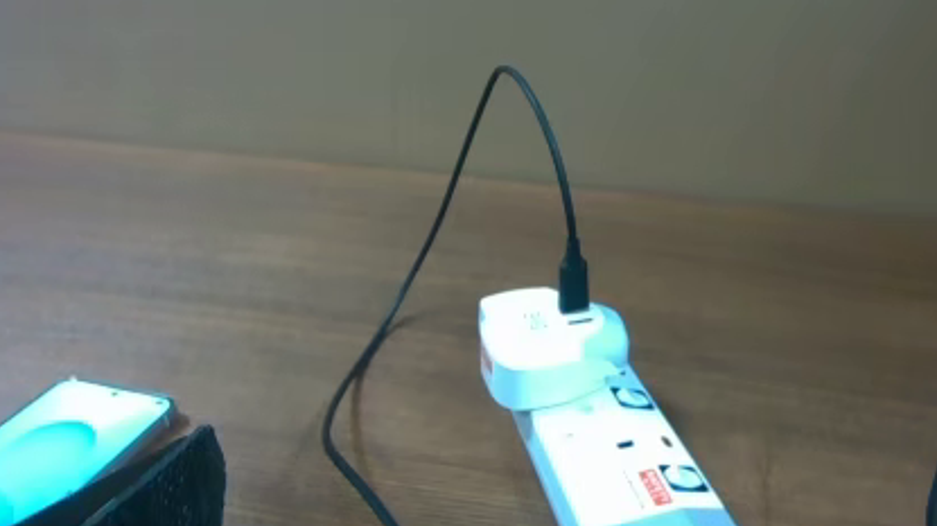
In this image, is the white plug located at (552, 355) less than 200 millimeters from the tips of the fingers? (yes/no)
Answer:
no
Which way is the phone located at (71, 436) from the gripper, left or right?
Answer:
left
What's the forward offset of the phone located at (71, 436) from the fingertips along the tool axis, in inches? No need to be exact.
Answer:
7
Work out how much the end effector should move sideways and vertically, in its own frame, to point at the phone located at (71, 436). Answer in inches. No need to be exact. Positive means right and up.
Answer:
-9, -6
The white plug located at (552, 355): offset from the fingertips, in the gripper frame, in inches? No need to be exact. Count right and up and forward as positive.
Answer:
-1, -5, 8
